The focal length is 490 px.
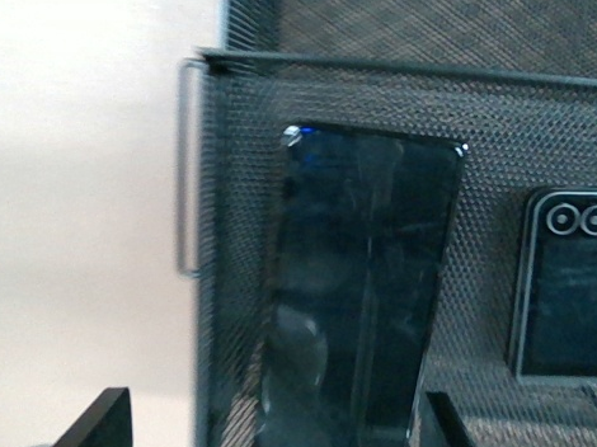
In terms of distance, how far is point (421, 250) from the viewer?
0.198 meters

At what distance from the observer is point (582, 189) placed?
0.188 metres

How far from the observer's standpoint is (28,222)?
352mm

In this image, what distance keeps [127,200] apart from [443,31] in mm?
237

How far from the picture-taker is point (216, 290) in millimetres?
214

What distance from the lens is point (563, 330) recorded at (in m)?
0.199

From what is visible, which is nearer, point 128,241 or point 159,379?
point 128,241

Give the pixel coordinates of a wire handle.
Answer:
[182,172]

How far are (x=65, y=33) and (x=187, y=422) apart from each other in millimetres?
291

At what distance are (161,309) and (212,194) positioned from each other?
0.188 m

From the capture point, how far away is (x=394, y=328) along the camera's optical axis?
207 millimetres

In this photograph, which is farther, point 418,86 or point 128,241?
point 128,241

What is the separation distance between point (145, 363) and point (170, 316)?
45 mm

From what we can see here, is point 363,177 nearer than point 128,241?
Yes

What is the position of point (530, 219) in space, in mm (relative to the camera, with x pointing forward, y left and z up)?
(193, -93, 2)

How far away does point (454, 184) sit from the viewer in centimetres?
19.1

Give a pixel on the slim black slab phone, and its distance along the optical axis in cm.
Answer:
[355,351], 21.2 cm

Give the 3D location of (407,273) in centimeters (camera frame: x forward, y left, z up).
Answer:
(20.1, -4.5, -2.1)

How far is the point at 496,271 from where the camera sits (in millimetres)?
220
